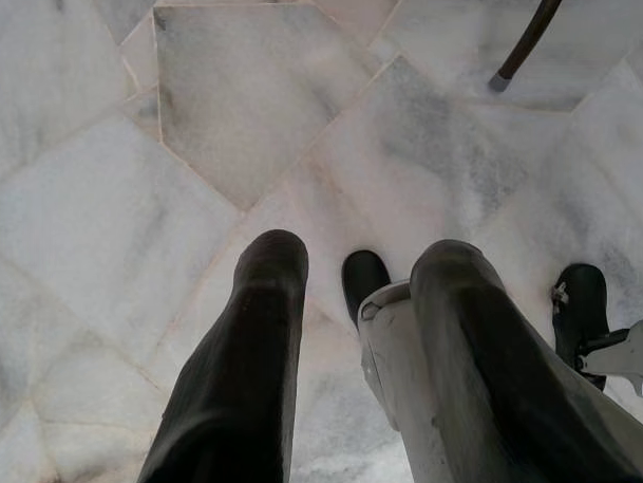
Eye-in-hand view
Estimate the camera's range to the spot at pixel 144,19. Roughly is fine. 65 cm
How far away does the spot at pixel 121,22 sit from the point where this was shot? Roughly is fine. 65 cm
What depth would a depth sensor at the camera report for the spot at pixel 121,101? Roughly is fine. 65 cm
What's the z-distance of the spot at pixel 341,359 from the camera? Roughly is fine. 63 cm
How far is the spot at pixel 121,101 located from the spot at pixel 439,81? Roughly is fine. 48 cm
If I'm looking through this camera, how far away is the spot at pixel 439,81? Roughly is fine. 63 cm
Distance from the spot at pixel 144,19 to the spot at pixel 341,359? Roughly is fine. 59 cm
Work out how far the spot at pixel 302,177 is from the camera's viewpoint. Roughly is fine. 64 cm
